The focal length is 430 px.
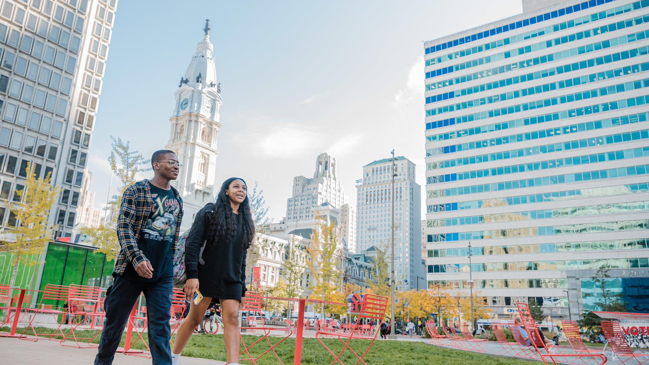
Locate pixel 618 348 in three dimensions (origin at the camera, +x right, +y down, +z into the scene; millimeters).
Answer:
(6857, 3870, 10133)

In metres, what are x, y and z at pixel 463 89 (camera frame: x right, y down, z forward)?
(22.93, -15.32, 71.56)

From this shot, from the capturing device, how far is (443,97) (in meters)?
73.4

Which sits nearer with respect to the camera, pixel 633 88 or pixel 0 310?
pixel 0 310

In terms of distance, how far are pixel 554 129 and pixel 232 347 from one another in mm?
68006

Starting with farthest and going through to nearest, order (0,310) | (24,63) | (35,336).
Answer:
(24,63) > (0,310) > (35,336)

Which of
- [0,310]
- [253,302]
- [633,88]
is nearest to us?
[253,302]

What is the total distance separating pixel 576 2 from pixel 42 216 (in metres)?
73.4

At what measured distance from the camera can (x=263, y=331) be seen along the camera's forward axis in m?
27.7

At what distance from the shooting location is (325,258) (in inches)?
1452

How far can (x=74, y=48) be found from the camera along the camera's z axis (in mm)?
52094

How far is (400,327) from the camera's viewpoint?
6469 centimetres

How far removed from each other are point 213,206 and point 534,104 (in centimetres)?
6929

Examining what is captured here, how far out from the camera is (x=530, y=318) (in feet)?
27.7

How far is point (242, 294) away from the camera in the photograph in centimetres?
497

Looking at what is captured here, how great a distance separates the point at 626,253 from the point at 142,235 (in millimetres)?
66436

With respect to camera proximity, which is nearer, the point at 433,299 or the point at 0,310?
the point at 0,310

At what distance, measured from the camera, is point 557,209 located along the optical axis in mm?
61000

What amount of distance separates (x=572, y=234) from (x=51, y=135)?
2646 inches

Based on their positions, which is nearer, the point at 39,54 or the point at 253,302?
the point at 253,302

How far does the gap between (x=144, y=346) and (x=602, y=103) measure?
67.9 metres

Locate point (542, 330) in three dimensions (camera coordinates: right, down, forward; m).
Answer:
(24.11, 16.43, 48.19)

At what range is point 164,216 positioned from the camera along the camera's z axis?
14.4 feet
